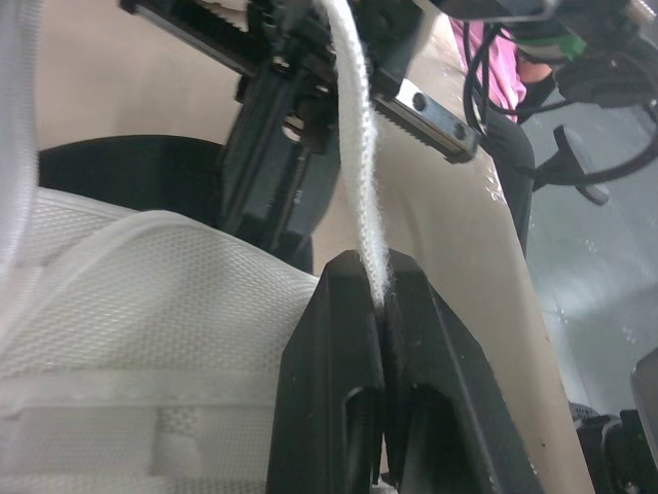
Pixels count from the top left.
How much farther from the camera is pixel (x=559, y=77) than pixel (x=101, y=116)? 0.106 metres
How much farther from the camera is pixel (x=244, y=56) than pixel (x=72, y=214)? 0.035 metres
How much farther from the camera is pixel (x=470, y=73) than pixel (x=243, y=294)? 0.147 metres
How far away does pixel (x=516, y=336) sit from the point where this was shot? 0.219 metres
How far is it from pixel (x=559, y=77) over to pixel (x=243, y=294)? 0.269 metres
